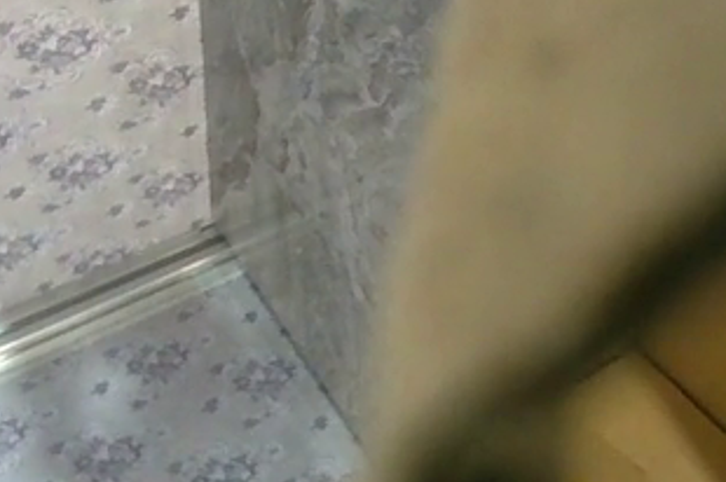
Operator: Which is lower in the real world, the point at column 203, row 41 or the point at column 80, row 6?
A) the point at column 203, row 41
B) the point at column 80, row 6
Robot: A
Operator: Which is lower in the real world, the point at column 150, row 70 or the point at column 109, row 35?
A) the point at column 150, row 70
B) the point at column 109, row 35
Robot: A
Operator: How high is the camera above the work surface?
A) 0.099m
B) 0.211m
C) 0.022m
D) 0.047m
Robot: B
